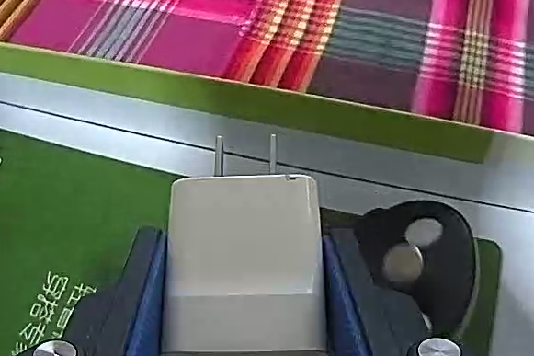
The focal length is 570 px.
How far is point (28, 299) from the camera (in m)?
0.15
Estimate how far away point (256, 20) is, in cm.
21.9
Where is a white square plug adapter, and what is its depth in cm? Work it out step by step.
Pixel: (244, 252)
Edge pixels: (167, 254), (321, 256)
Span in pixels = sqrt((321 - 167)^2 + (256 - 254)^2) = 154 px
Real span: about 3.1 cm
Depth = focal length * real span / span in pixels = 570 * 3.1 / 154 = 11.5 cm
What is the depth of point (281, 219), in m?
0.11
